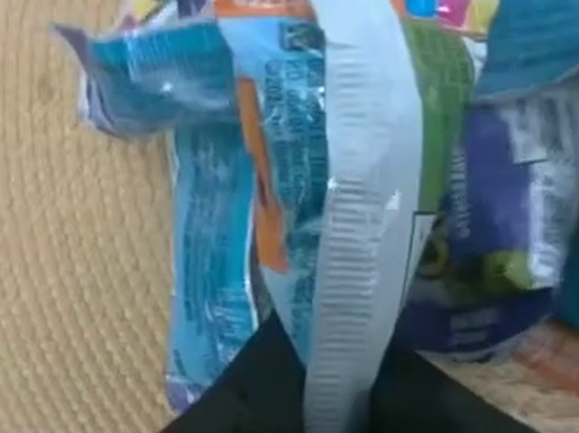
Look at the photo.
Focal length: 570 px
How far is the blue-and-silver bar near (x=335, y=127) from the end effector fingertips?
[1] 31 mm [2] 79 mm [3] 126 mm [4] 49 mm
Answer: 4
